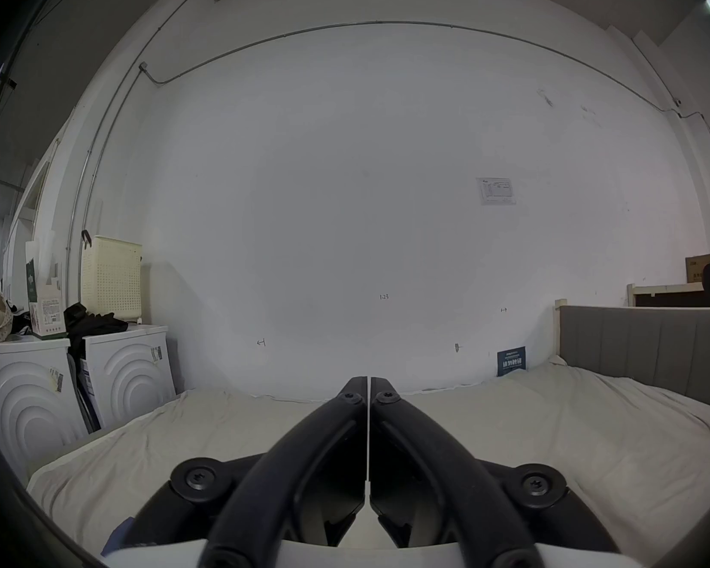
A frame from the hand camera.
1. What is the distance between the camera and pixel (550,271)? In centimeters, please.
107.6 centimeters
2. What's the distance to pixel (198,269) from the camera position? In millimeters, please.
1259 millimeters
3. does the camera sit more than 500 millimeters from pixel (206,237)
Yes
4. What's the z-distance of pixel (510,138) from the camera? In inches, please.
44.1 inches
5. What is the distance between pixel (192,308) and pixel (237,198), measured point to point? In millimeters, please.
695 millimeters
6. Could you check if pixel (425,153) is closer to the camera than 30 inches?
No
